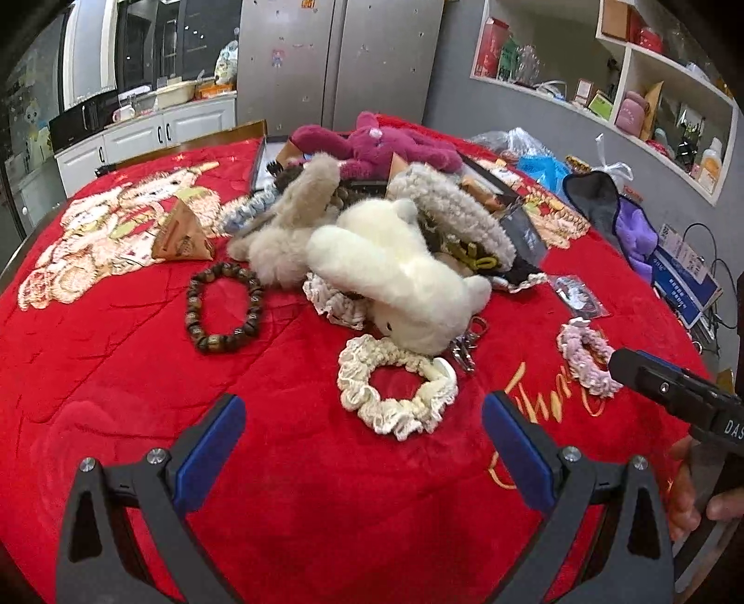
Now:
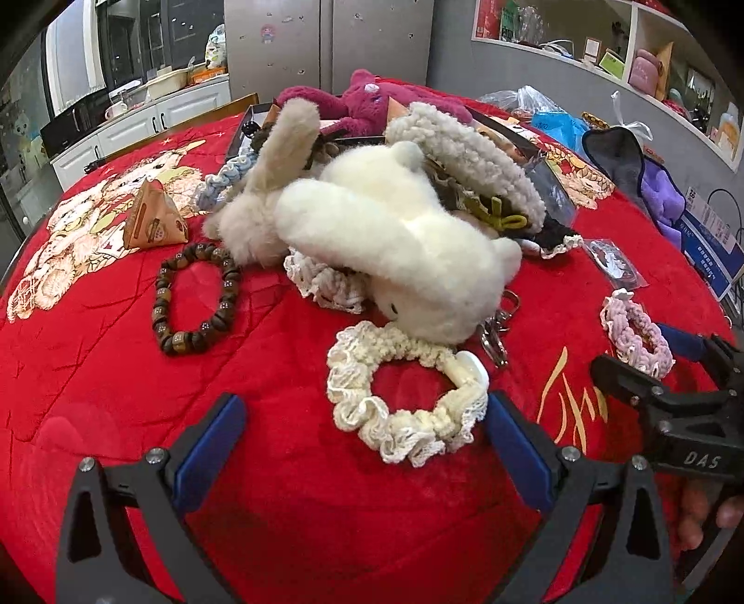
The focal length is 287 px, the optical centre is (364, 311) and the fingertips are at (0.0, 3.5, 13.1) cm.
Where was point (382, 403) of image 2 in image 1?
[376, 391]
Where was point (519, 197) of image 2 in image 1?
[491, 243]
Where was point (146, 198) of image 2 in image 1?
[179, 216]
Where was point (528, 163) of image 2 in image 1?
[506, 209]
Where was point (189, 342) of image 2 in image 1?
[223, 343]
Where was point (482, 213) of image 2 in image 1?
[461, 255]
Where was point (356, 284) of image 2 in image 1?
[360, 307]
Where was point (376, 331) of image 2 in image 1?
[375, 342]
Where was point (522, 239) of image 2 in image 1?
[493, 276]
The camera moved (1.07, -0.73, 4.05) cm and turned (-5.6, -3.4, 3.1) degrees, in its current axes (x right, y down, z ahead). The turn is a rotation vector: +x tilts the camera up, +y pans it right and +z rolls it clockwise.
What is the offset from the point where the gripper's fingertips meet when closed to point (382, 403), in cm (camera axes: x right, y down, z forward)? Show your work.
Same point in image 1: (376, 391)
Lens distortion: small
Corrected for the turn = (376, 391) rotated by (5.6, 3.4, -3.1) degrees = (396, 361)
Shift in y = 361 − 403 = -42 px
Pixels from centre = 361 − 311 = 50 px
Depth = (focal length × move down − pixels from centre × move ahead) / shift = (287 × (-0.73) − 50 × 4.05) / (-42) = (-209.51 − 202.5) / (-42) = -412.01 / (-42) = 9.8 cm
Right of the camera ≈ 0.6 cm
Down from the camera ≈ 3.3 cm
From the fingertips = (right, down, depth) − fingertips = (0.6, 3.3, 9.8) − (0.0, 3.5, 13.1) = (0.6, -0.2, -3.3) cm
Between the fingers? maybe
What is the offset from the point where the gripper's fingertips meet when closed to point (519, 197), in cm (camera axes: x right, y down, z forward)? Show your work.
Same point in image 1: (491, 243)
Lens distortion: too large to triangulate
Depth ≈ 13.9 cm
Right of the camera ≈ 9.0 cm
Down from the camera ≈ -6.6 cm
From the fingertips = (right, down, depth) − fingertips = (9.0, -6.6, 13.9) − (0.0, 3.5, 13.1) = (9.0, -10.1, 0.8) cm
Between the fingers? no
